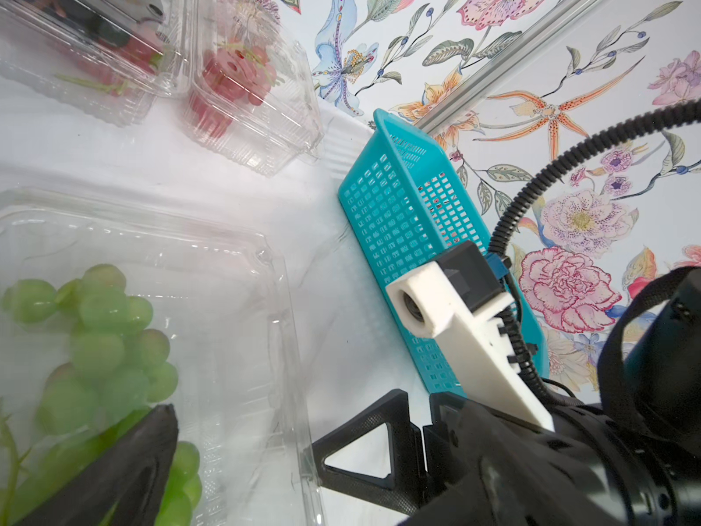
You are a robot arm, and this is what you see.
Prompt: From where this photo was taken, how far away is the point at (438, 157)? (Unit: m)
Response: 0.527

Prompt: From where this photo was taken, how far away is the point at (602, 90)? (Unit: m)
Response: 0.560

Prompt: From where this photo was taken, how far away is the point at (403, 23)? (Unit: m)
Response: 0.462

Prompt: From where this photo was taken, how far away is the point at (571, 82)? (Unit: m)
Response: 0.583

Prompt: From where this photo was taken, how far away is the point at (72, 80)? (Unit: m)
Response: 0.164

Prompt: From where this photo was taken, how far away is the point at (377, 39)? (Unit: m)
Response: 0.469

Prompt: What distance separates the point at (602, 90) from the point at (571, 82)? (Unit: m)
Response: 0.051

